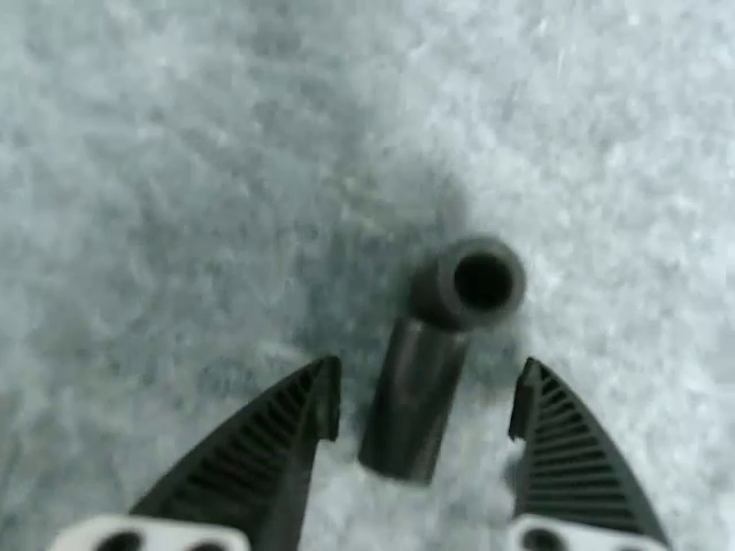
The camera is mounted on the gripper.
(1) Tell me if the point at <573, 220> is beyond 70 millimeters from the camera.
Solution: Yes
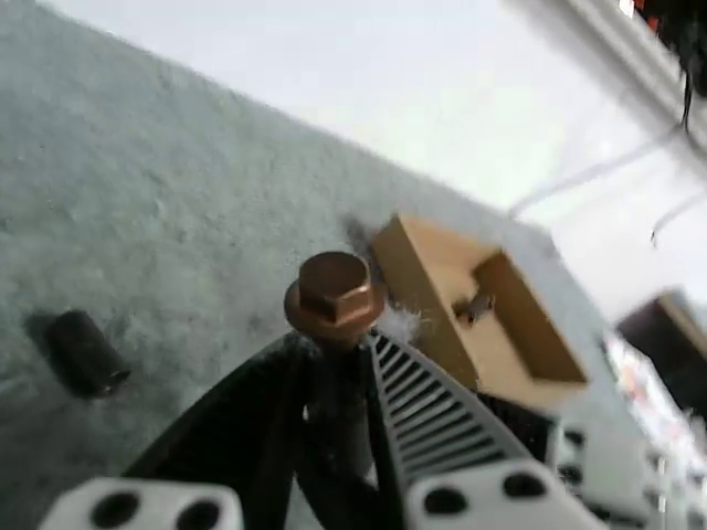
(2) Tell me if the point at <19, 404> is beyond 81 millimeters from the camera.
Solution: Yes
